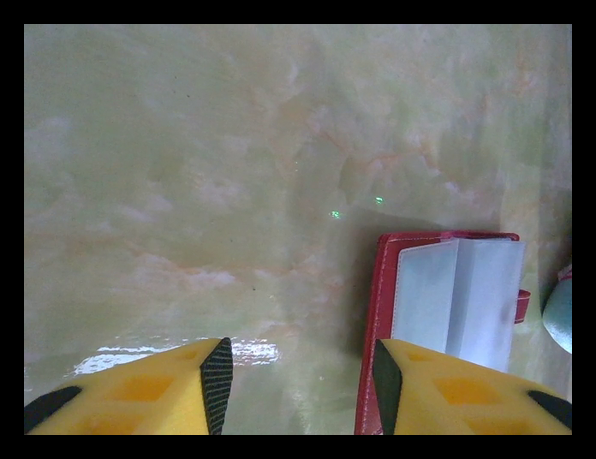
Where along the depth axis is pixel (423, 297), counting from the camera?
About 0.175 m
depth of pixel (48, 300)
About 0.094 m
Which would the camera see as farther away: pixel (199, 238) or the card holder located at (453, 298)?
The card holder located at (453, 298)
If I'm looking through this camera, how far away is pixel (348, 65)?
About 0.143 m
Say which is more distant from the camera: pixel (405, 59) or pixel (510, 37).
Pixel (510, 37)
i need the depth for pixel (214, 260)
About 0.121 m
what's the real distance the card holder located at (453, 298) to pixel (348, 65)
About 0.142 m
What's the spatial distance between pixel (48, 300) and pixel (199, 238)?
About 0.046 m
